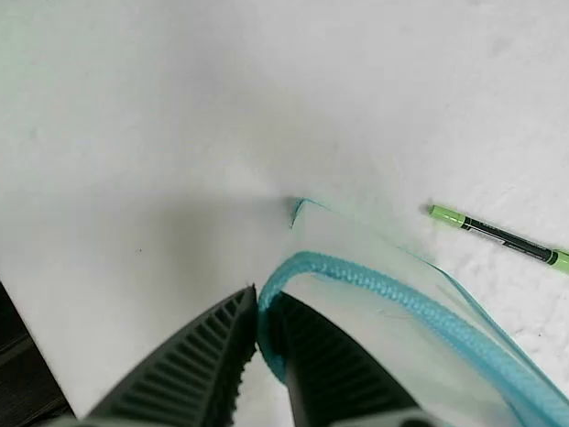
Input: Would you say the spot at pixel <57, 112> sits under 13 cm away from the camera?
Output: no
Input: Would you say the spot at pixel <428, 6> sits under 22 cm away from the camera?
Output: no
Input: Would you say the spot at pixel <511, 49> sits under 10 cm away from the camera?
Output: no
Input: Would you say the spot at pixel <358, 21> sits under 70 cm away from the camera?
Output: yes
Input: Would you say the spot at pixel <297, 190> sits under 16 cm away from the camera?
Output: no
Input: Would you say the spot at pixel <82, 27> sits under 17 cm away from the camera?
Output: no
